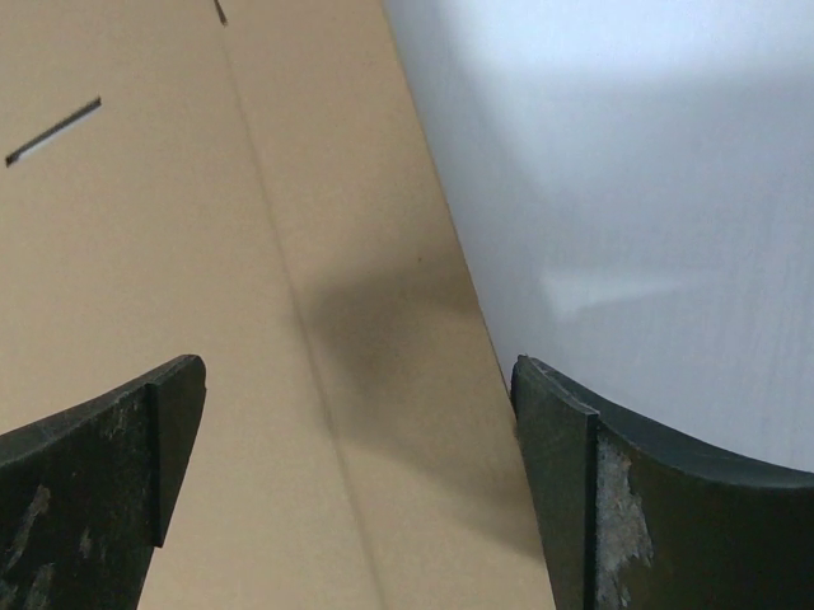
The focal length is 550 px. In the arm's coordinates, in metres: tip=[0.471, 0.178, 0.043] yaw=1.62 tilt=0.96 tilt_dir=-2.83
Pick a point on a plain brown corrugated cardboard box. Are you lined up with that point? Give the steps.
Plain brown corrugated cardboard box: at (221, 228)
Where the gripper would land, going straight down: (386, 365)
Offset right in the picture ≈ -0.063 m
Offset up in the picture ≈ 0.047 m
Picture right, in the arm's axes = (cos(yaw), sin(yaw)) = (cos(1.62), sin(1.62)) = (-0.049, 0.999)
Picture up, in the arm's axes = (-sin(yaw), cos(yaw)) = (-0.999, -0.049)
Move = offset right · picture right + offset up · picture up = -0.063 · (-0.049, 0.999) + 0.047 · (-0.999, -0.049) = (-0.044, -0.065) m
Target = tip + move = (0.471, 0.178) + (-0.044, -0.065) = (0.427, 0.113) m
Length of the move = √((-0.044)² + (-0.065)²) = 0.078 m
Lined up (within 0.02 m)? 0.078 ≥ 0.02, so no
